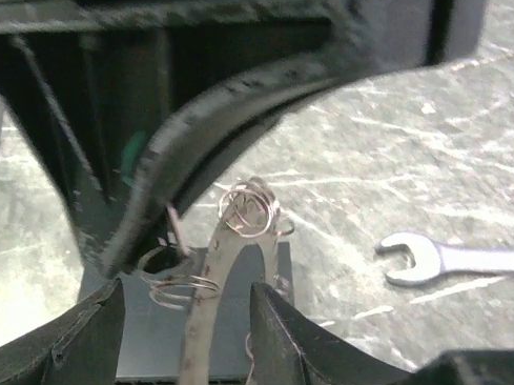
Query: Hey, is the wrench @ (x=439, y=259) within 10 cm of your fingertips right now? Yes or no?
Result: No.
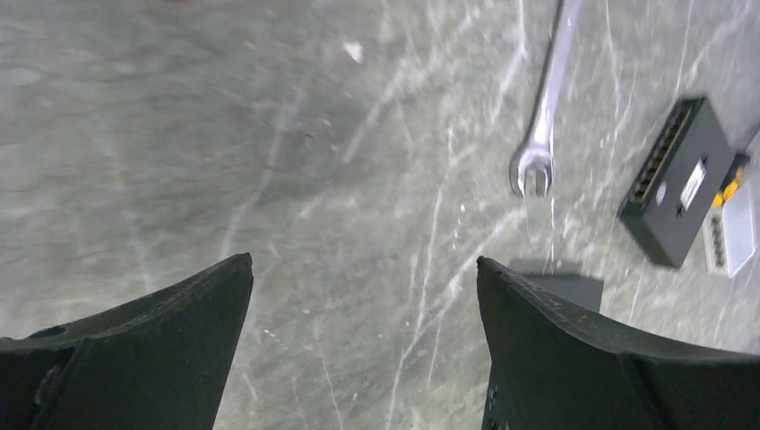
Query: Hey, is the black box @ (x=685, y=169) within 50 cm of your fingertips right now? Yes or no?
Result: Yes.
